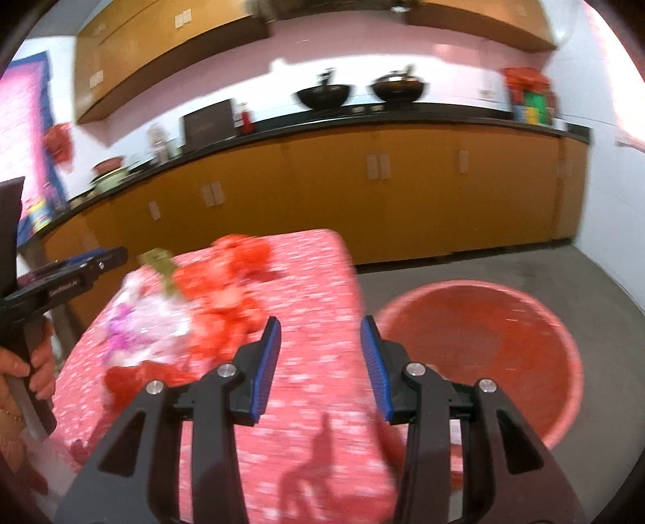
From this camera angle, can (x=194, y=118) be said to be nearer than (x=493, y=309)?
No

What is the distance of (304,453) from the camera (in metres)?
0.17

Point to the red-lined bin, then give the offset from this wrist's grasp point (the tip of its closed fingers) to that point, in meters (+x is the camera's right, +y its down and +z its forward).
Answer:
[464, 283], offset (0.212, -0.006, 0.197)

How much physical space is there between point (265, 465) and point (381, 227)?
108.1cm

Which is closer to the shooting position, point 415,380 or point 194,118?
point 415,380

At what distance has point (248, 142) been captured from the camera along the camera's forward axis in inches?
37.30

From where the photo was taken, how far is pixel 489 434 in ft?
0.15

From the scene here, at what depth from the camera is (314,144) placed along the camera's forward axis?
952mm

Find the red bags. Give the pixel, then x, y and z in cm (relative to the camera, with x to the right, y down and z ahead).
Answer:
[229, 298], at (-11.1, 4.1, 28.4)

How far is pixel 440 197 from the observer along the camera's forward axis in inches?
40.58

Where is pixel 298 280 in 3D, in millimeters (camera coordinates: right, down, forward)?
(-36, 27, 403)

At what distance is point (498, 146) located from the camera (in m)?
0.87

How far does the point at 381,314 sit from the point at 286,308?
13.2 centimetres

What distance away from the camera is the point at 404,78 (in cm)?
84.4

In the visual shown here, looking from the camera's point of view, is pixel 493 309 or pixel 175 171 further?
pixel 175 171

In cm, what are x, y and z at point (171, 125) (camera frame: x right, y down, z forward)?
(-110.2, -102.1, 136.7)

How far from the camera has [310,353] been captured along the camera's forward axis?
26.8 cm

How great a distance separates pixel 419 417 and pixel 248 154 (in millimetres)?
1114

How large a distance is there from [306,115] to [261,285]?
1.33 m
